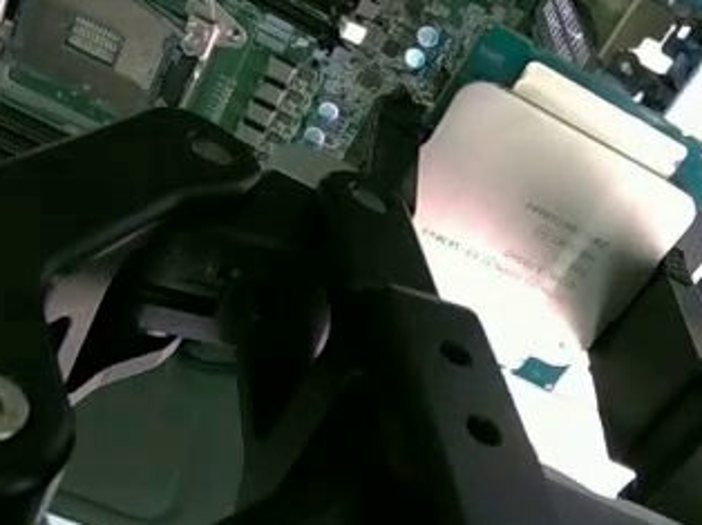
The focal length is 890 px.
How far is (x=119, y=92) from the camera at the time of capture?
362 mm

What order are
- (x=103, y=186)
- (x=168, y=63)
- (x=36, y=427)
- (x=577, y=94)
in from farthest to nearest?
(x=168, y=63) > (x=577, y=94) > (x=103, y=186) > (x=36, y=427)

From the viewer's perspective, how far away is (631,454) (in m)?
0.128

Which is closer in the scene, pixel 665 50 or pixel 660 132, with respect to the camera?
pixel 660 132

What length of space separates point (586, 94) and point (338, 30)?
0.201m

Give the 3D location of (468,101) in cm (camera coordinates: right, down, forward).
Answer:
(1.8, -2.5, 13.7)

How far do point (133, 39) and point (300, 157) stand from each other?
0.797 feet

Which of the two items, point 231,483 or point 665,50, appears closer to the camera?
point 665,50

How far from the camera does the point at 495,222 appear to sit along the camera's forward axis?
0.468 feet

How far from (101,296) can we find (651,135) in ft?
0.299

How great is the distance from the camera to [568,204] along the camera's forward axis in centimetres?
14.1

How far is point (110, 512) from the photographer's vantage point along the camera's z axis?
290 mm

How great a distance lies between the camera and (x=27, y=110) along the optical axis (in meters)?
0.372

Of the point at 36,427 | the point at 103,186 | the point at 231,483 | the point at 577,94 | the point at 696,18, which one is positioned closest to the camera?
the point at 36,427

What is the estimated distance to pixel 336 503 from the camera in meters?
0.077

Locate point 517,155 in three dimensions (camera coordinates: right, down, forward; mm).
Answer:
(27, -17, 139)

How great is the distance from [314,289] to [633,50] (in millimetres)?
153

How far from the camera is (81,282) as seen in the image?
92 millimetres

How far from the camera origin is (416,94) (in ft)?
1.152

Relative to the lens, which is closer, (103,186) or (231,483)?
(103,186)

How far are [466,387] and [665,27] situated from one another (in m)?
0.169

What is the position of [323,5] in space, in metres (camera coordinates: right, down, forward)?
(-0.010, -0.096, 0.336)
